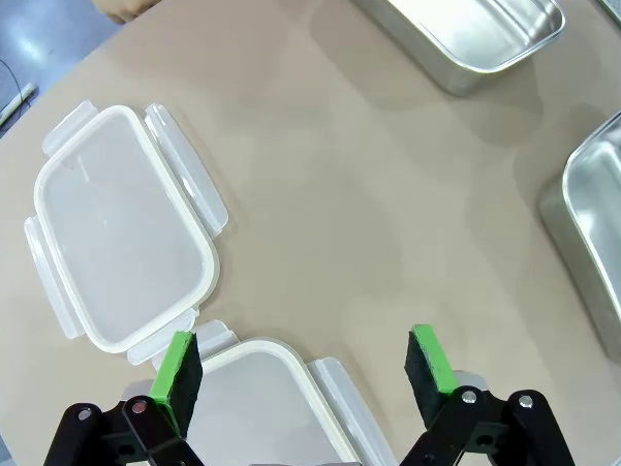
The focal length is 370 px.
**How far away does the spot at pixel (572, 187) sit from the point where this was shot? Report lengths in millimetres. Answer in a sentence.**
The depth of the spot at pixel (572, 187) is 239 mm.

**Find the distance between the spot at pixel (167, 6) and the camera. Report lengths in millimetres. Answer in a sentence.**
From the lens, the spot at pixel (167, 6) is about 295 mm away.

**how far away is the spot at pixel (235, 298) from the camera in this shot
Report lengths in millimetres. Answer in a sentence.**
The spot at pixel (235, 298) sits 255 mm from the camera.

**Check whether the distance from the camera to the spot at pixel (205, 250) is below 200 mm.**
No

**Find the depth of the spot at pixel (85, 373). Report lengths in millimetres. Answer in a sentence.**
The estimated depth of the spot at pixel (85, 373) from the camera is 258 mm.

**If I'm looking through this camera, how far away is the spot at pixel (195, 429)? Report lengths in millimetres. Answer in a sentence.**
The range from the camera to the spot at pixel (195, 429) is 245 mm.

